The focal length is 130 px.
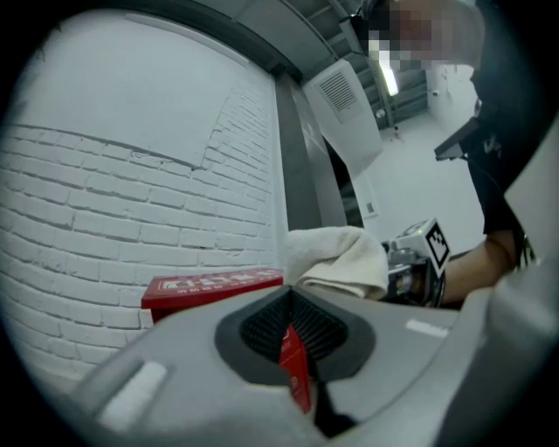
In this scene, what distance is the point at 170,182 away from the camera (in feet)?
1.201

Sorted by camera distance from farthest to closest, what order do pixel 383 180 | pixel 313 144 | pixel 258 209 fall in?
pixel 383 180, pixel 313 144, pixel 258 209

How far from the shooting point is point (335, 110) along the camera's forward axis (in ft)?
5.023

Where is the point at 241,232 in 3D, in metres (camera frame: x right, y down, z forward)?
(-0.170, 0.046, 0.528)

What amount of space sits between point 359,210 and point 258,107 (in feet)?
7.904

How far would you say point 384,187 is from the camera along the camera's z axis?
2.132 meters

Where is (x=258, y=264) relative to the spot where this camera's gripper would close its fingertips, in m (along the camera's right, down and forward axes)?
(-0.113, 0.129, 0.433)

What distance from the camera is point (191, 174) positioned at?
0.428 meters

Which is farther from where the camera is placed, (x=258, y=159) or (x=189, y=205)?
(x=258, y=159)

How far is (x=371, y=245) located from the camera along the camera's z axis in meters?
0.114

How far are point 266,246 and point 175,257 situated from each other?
0.373 m

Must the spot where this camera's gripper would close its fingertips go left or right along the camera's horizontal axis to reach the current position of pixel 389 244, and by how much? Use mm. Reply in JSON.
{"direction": "right", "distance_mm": 156}

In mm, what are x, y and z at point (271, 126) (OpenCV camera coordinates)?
(-90, -755, 903)

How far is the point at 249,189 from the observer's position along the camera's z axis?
2.011 feet

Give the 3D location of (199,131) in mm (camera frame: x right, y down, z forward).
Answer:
(-381, -415, 474)

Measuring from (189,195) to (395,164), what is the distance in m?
3.174

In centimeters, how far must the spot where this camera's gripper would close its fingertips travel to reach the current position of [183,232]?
42.3

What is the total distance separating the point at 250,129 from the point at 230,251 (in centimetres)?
74.4

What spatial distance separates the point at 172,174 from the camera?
37.5 cm

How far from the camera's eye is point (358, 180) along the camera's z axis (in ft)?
8.234

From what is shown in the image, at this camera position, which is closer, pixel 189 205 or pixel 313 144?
pixel 189 205

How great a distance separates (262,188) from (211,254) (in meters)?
0.415

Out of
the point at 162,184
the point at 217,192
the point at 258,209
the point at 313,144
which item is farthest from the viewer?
the point at 313,144

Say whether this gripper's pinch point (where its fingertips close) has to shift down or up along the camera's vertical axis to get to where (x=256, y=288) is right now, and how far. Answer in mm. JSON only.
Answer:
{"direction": "down", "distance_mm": 95}

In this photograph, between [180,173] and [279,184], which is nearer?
[180,173]

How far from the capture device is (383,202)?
2.129 meters

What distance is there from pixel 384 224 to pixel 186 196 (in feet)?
9.146
